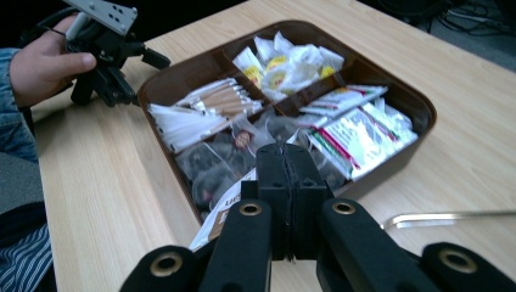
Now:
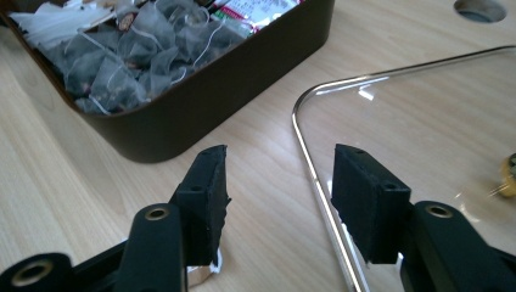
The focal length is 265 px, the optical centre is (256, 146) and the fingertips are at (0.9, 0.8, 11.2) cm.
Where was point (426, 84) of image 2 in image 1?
[512, 235]
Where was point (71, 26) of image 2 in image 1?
[195, 130]
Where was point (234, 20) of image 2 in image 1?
[332, 147]
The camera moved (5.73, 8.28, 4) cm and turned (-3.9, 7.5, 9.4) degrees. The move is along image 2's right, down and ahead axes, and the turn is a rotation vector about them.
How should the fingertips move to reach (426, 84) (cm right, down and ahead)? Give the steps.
Same point in image 1: (512, 235)
Lens distortion: small
With the camera's turn undone = (512, 235) rotated by (3.9, -7.5, -9.4) degrees = (457, 172)
Parallax in y = 172 − 84 = 88 px
Pixels from centre = 172 − 146 = 26 px
Depth = (focal length × move down − pixels from centre × move ahead) / parallax = (265 × 8.28 − 26 × 4) / 88 = (2194.2 − 104) / 88 = 2090.2 / 88 = 23.8 cm
Right of the camera ≈ 15.4 cm
Down from the camera ≈ -5.7 cm
From the fingertips = (right, down, depth) − fingertips = (15.4, -5.7, 23.8) − (0.9, 0.8, 11.2) = (14.5, -6.5, 12.6) cm
Between the fingers? no
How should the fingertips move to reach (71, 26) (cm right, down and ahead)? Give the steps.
Same point in image 1: (195, 130)
Lens distortion: small
With the camera's turn undone = (195, 130) rotated by (3.9, -7.5, -9.4) degrees = (153, 124)
Parallax in y = 124 − 26 = 98 px
Pixels from centre = 124 − 146 = -22 px
Depth = (focal length × move down − pixels from centre × move ahead) / parallax = (265 × 8.28 − (-22) × 4) / 98 = (2194.2 − (-88)) / 98 = 2282.2 / 98 = 23.3 cm
Right of the camera ≈ -16.5 cm
Down from the camera ≈ -10.7 cm
From the fingertips = (right, down, depth) − fingertips = (-16.5, -10.7, 23.3) − (0.9, 0.8, 11.2) = (-17.4, -11.5, 12.1) cm
Between the fingers? no
